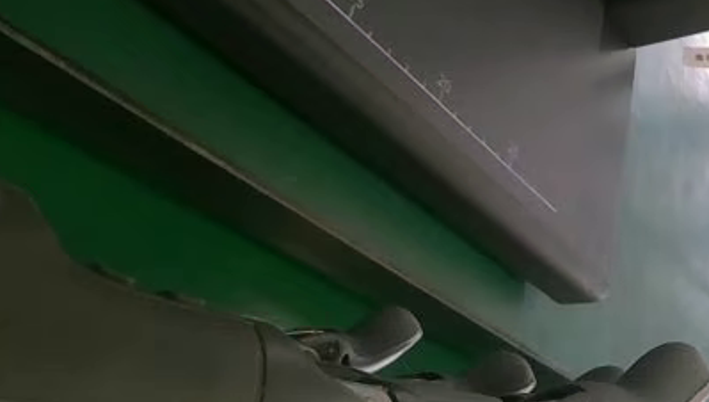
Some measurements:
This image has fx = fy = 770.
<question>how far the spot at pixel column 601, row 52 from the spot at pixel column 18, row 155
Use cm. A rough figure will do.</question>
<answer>27</answer>
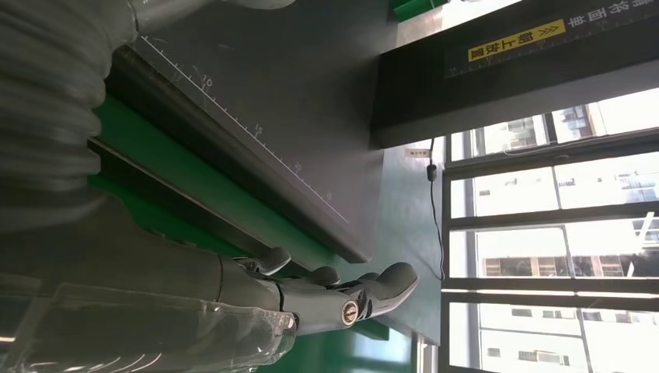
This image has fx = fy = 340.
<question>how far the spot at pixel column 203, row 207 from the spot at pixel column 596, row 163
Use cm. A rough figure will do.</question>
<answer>326</answer>
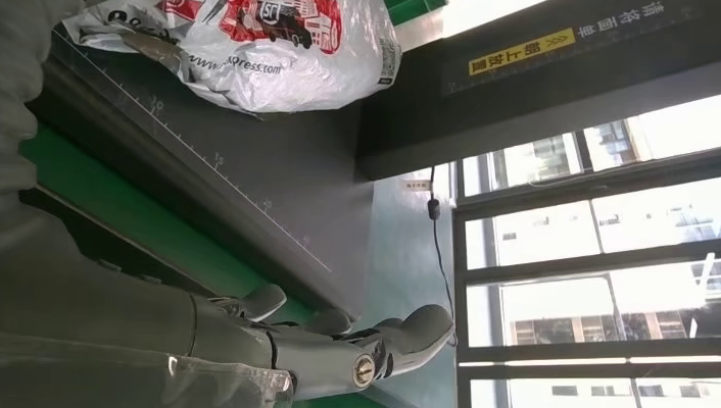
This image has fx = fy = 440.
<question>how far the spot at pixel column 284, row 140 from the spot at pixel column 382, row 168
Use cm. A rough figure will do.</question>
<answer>13</answer>
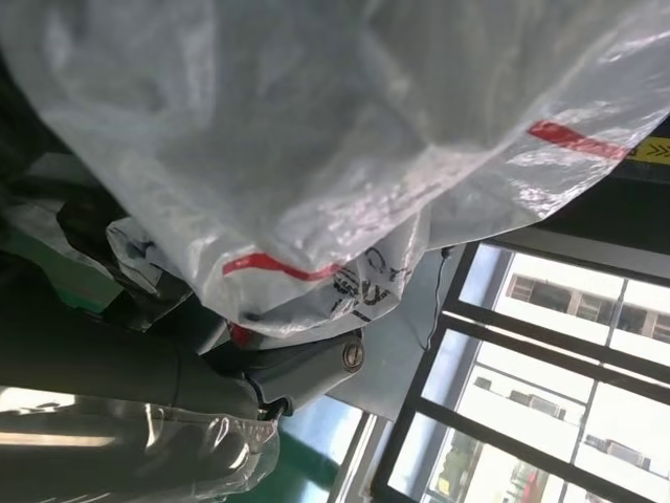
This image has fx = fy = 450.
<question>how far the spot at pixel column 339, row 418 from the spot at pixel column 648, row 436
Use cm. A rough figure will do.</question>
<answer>236</answer>
